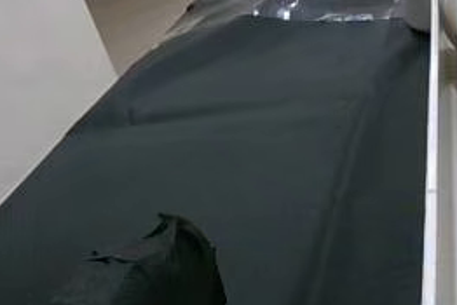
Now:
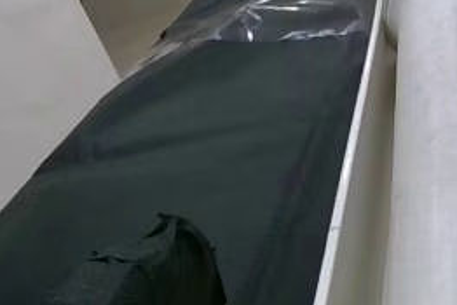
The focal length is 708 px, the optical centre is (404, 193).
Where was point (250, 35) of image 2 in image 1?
[286, 13]
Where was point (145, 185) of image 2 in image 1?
[189, 150]
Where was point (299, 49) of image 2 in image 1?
[335, 31]
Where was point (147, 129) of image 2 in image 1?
[185, 98]
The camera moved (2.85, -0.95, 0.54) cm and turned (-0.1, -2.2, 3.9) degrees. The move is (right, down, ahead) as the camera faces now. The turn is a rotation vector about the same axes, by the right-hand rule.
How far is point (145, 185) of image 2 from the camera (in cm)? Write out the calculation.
In image 1: (189, 150)
Lens distortion: small
Corrected for the turn = (189, 150) rotated by (0.1, 2.2, -3.9) degrees = (216, 163)
Parallax in x = 216 - 145 = 71 px
Pixels from centre = 216 - 404 = -188 px
Depth = (focal length × move right - pixels from centre × move ahead) / parallax = (708 × 2.85 - (-188) × 0.54) / 71 = (2017.8 - (-101.52)) / 71 = 2119.32 / 71 = 29.8 cm
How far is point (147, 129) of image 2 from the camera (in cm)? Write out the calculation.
In image 1: (185, 98)
Lens distortion: small
Corrected for the turn = (185, 98) rotated by (0.1, 2.2, -3.9) degrees = (208, 112)
Parallax in x = 208 - 147 = 61 px
Pixels from centre = 208 - 404 = -196 px
Depth = (focal length × move right - pixels from centre × move ahead) / parallax = (708 × 2.85 - (-196) × 0.54) / 61 = (2017.8 - (-105.84)) / 61 = 2123.64 / 61 = 34.8 cm
